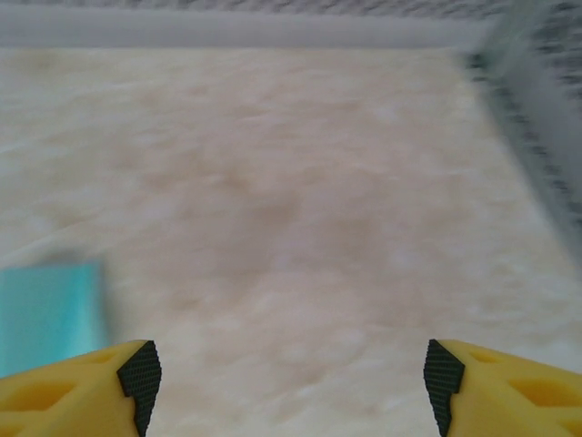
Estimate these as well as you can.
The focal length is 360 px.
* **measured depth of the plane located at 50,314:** 28.0cm
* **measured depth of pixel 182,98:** 42.1cm
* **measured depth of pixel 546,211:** 41.1cm
